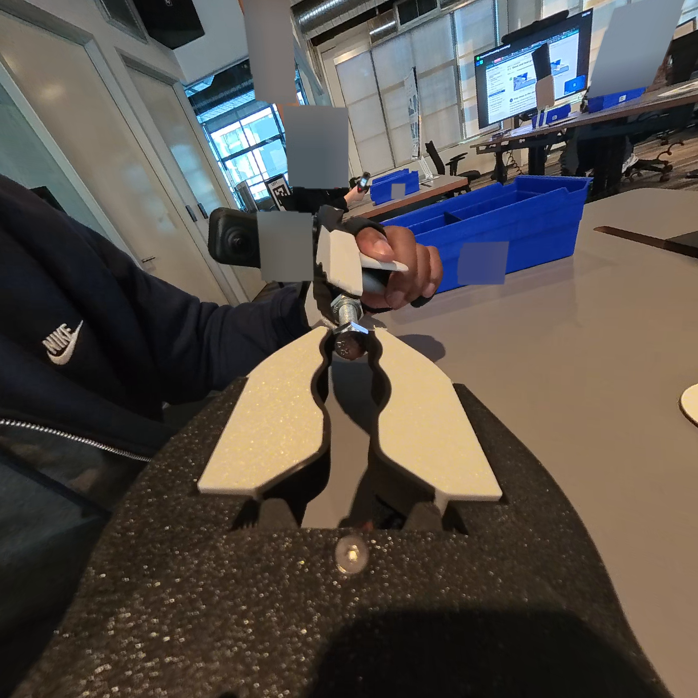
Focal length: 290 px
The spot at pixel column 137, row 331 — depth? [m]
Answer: approximately 0.328 meters
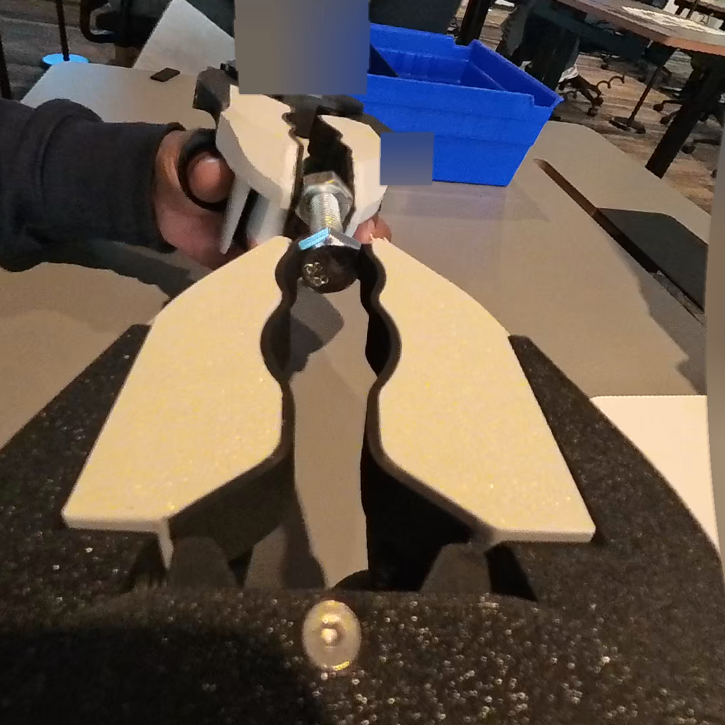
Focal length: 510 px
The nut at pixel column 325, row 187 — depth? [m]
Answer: approximately 0.151 meters
